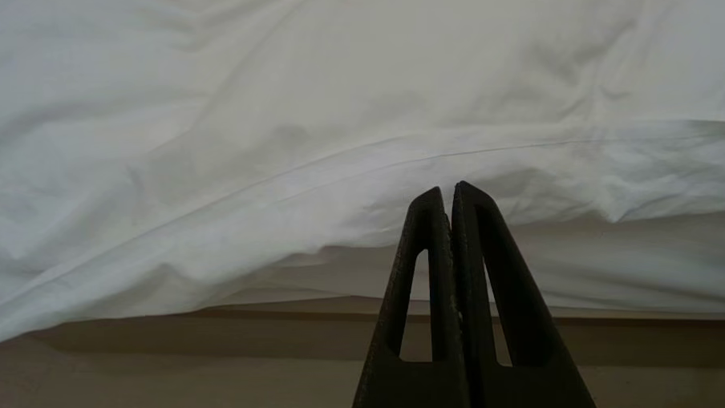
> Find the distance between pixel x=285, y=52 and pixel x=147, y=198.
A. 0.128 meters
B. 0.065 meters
A
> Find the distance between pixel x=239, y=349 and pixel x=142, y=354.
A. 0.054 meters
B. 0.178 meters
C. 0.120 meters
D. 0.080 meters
B
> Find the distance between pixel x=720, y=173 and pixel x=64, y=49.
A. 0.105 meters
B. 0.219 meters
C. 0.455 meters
C
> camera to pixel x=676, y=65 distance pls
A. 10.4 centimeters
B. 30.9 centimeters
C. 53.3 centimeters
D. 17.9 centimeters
B
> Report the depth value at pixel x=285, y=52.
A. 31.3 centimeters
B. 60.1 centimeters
A
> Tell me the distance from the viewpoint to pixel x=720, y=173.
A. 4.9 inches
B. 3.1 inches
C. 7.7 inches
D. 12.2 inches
D
